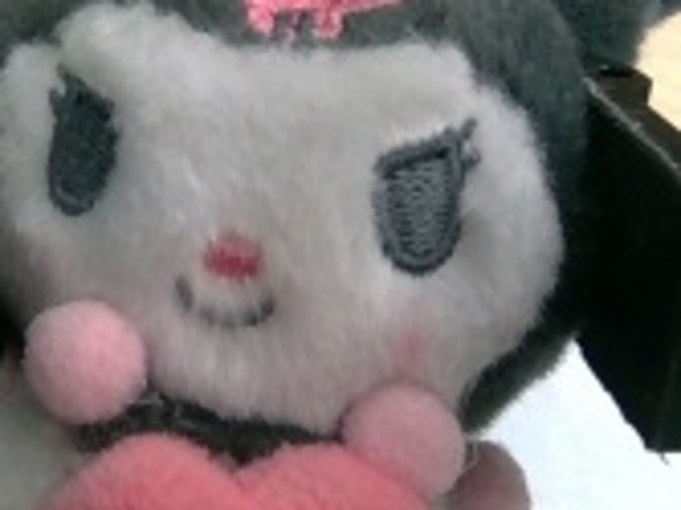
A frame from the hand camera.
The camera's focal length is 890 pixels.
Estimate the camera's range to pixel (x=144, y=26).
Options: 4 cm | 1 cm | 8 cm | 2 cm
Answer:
8 cm
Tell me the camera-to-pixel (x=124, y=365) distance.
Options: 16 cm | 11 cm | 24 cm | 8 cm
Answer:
8 cm
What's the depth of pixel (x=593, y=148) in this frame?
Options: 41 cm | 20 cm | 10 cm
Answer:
10 cm
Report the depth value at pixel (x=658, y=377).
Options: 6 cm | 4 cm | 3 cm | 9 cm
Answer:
9 cm
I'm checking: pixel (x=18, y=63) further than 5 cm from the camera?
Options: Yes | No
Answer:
Yes
